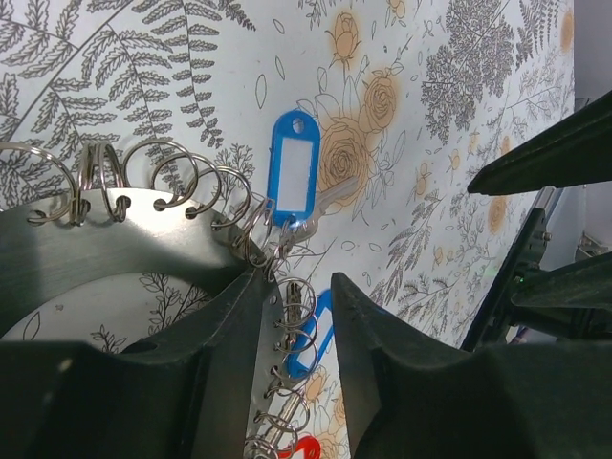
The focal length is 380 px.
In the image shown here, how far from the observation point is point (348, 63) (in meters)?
0.174

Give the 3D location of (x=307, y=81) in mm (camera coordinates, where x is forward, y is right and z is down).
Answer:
(159, 4, -64)

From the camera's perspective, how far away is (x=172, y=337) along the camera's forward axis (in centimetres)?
8.0

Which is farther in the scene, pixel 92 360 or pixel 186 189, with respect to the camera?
pixel 186 189

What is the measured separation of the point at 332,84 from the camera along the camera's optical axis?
0.169m

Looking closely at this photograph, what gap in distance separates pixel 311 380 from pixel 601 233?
66.2 cm

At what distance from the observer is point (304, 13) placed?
0.498 ft

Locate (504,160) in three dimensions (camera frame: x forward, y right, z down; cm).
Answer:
(11.6, 6.4, -2.3)

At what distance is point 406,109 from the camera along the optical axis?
213 millimetres

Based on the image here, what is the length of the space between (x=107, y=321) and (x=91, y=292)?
0.039 ft

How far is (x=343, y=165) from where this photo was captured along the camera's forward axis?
0.604 feet

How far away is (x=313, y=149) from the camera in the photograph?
0.161 m

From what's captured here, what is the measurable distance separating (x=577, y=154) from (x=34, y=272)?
16.1 centimetres

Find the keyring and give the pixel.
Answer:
(116,240)

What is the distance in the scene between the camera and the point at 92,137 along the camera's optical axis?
0.354 feet

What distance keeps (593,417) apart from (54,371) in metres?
0.044

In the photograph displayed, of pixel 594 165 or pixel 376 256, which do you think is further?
pixel 376 256

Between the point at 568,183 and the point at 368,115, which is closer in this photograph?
the point at 568,183
